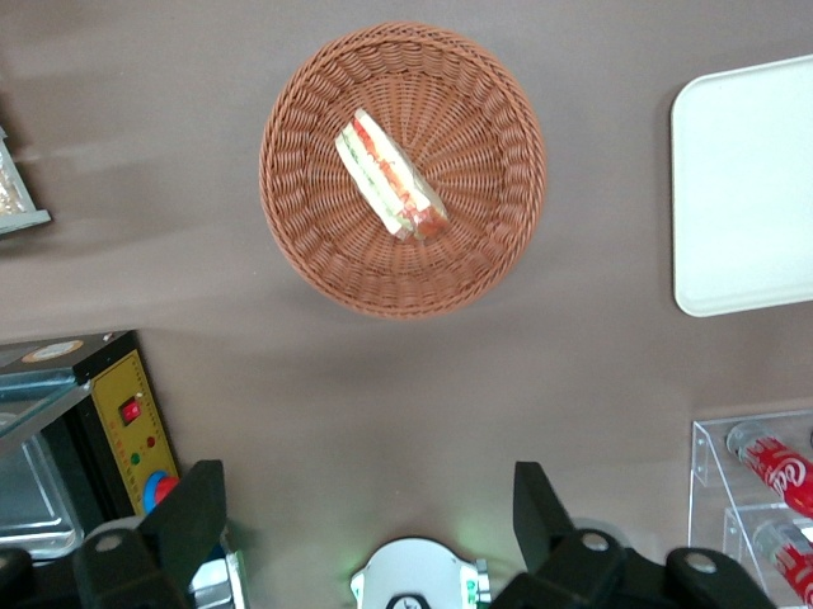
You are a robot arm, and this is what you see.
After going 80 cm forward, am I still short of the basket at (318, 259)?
no

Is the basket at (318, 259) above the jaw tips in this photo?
yes

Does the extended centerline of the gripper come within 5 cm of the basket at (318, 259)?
no

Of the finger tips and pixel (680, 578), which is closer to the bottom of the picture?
pixel (680, 578)

